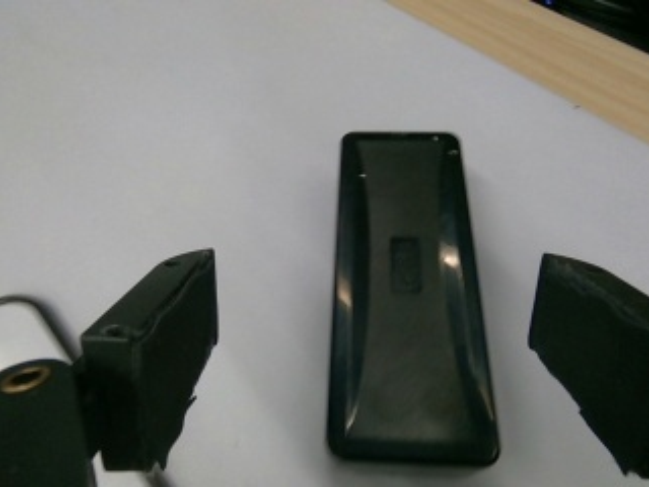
Depth estimate for the spot at pixel (122, 195), please. In inches, please. A rough figure will do.
8 in
Depth estimate for the spot at pixel (98, 90), please. In inches, please. A rough figure will do.
10 in
Depth estimate for the spot at pixel (230, 390), please. In inches, please. A rough figure will do.
6 in
Depth estimate for the spot at pixel (386, 240), please. In inches, please. A rough figure will do.
6 in
Depth estimate for the spot at pixel (224, 53), please. In inches, please. A rough figure will do.
10 in
Depth estimate for the spot at pixel (370, 65), please. In inches, please. A rough figure will do.
10 in
How distant is the spot at pixel (122, 195) from the spot at pixel (203, 70) in inches? A rough figure will do.
4 in
